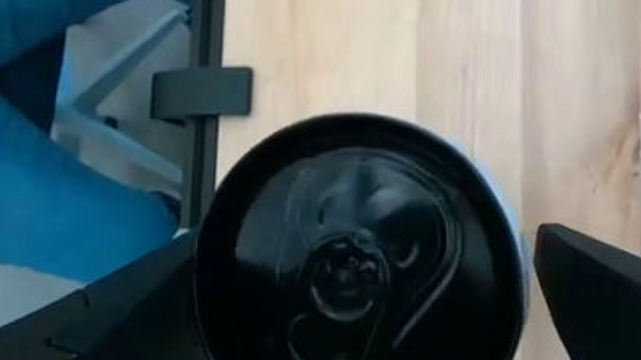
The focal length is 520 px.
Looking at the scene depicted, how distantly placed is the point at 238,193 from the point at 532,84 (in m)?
0.170

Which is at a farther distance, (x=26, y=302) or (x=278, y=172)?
(x=26, y=302)

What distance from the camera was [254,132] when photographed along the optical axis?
0.870 feet

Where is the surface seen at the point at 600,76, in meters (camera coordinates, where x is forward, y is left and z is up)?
(0.210, -0.116, 0.043)

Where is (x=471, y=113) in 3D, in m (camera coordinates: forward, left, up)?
(0.228, -0.067, 0.030)

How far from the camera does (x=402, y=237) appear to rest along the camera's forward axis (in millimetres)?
89

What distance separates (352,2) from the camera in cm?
25.0

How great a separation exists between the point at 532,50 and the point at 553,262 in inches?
5.81

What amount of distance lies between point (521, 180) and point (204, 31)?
0.592ft

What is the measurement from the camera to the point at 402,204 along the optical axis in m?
0.090

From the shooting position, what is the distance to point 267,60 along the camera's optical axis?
265 millimetres

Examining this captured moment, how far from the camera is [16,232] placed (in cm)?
67.3

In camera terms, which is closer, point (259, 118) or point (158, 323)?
point (158, 323)

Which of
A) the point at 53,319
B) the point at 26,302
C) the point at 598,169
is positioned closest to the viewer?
the point at 53,319

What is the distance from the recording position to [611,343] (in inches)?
3.27

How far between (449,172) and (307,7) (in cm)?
19.4

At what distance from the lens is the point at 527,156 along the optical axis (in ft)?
0.716
